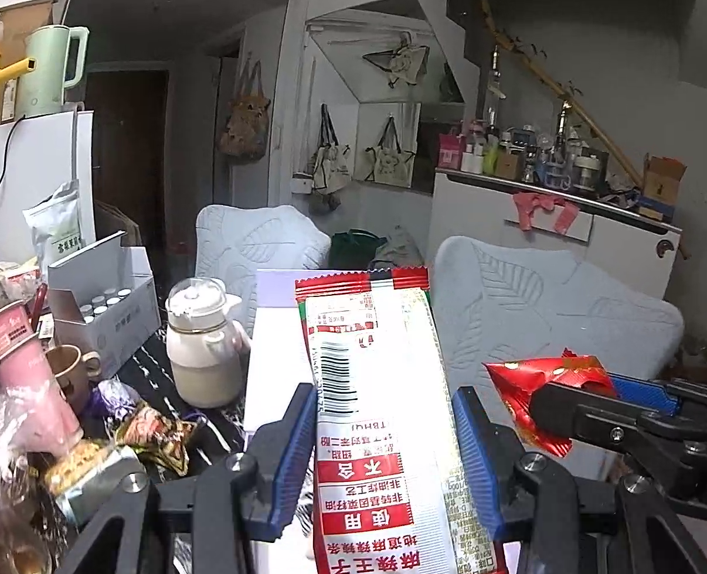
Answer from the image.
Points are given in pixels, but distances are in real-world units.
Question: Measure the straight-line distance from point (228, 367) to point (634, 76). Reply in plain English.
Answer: Around 210.4 cm.

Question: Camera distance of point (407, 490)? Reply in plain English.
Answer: Somewhere near 9.5 cm.

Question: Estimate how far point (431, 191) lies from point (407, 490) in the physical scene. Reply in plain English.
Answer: About 217.4 cm.

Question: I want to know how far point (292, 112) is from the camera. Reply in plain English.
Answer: About 180.8 cm from the camera.

